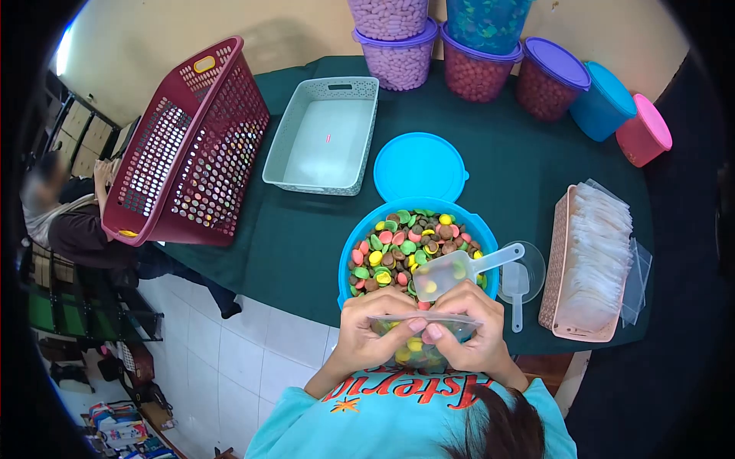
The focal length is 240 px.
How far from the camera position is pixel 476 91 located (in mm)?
496

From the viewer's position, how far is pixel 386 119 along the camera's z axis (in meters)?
0.568

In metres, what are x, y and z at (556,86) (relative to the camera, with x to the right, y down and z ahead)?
(0.450, -0.334, 0.370)

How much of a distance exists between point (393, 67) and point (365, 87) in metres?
0.094

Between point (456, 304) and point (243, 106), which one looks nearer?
point (456, 304)

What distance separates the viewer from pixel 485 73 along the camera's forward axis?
425mm

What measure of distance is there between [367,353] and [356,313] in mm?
40

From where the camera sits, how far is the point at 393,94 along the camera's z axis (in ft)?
1.896

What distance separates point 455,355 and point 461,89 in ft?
1.965

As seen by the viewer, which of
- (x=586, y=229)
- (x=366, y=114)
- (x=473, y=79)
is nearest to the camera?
(x=586, y=229)

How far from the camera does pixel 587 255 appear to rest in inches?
12.33

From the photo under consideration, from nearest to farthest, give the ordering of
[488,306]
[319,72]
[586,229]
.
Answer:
[488,306], [586,229], [319,72]

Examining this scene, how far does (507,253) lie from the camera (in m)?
0.257

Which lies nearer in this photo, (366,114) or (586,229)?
(586,229)

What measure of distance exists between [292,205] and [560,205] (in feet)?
2.076

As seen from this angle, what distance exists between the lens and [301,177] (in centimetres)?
53.7

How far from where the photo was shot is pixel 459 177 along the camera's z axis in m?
0.482

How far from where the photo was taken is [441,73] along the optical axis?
0.561 metres

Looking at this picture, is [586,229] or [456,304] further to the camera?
[586,229]

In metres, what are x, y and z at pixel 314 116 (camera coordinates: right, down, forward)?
(-0.164, -0.294, 0.597)

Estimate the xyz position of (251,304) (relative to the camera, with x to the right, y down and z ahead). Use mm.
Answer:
(-773, 520, 1277)

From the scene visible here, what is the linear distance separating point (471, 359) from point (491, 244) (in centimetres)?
16.0

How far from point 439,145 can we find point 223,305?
4.439 feet
